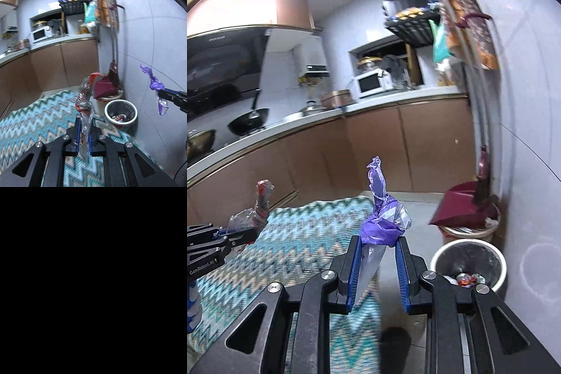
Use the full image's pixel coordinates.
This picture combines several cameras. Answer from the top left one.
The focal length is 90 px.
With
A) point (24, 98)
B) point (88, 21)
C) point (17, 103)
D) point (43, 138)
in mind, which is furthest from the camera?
point (24, 98)

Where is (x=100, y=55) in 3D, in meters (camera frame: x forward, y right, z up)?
(0.997, 0.091, 0.456)

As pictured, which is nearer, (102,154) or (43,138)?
(102,154)

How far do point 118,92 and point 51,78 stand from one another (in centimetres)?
91.7

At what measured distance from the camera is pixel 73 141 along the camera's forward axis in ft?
0.235

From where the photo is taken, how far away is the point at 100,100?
744 millimetres

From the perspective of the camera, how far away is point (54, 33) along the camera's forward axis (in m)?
1.126

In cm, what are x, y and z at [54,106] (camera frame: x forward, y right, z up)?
(38.2, -18.2, -6.0)

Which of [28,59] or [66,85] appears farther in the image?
[66,85]

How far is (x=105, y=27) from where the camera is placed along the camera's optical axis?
725 millimetres

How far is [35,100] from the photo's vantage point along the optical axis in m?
0.962

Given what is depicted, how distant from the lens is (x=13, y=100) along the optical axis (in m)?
0.542

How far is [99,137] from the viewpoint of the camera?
7.6cm

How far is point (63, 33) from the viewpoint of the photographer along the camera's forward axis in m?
1.148

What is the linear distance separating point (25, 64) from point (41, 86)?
0.446 metres

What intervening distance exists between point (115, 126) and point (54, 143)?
1.815ft

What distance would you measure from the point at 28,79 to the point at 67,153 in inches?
43.65
